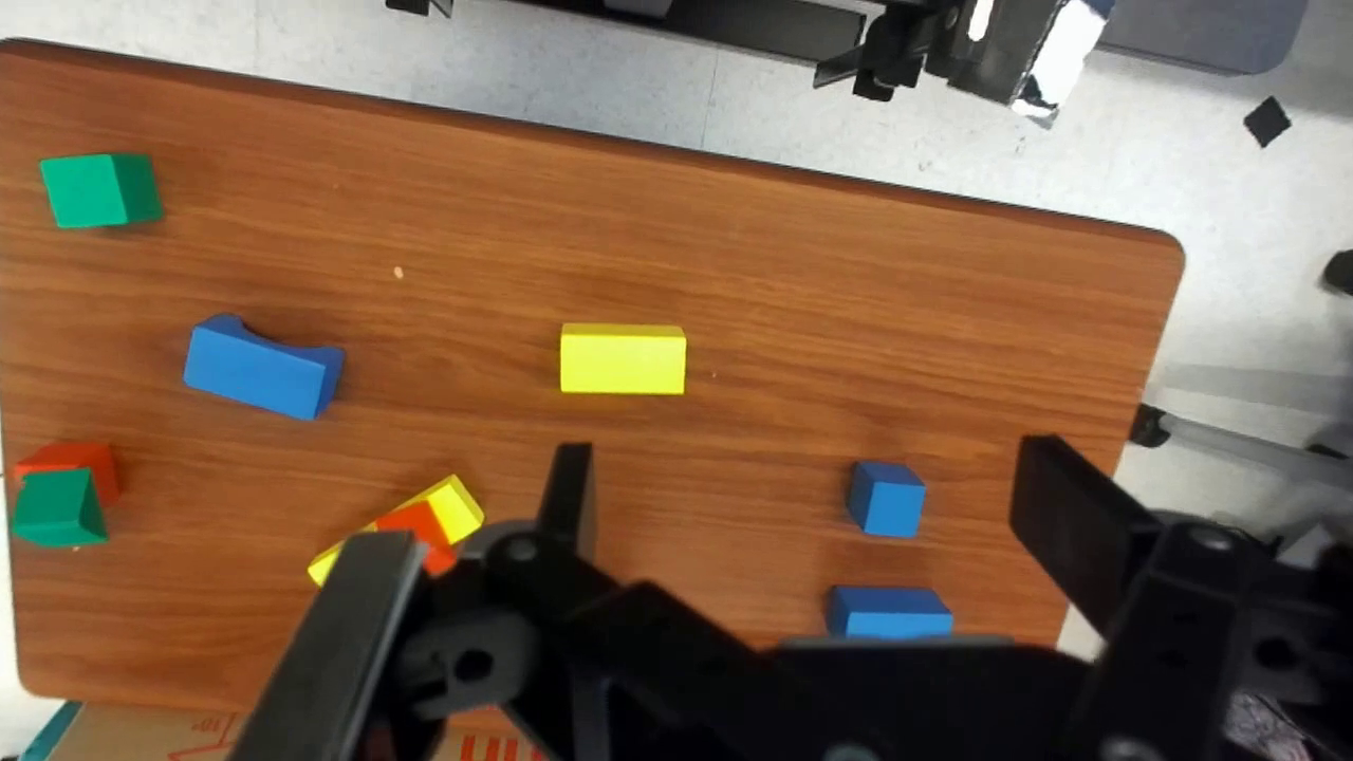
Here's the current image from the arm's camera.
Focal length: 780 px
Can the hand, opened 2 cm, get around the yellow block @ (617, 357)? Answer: No.
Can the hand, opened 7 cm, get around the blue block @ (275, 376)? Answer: Yes.
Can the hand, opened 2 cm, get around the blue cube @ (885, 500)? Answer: No.
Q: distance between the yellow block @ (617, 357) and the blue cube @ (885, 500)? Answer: 15.9 cm.
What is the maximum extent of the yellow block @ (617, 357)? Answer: 5.6 cm.
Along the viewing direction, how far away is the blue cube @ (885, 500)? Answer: 39.7 cm.
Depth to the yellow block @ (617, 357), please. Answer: 34.8 cm.
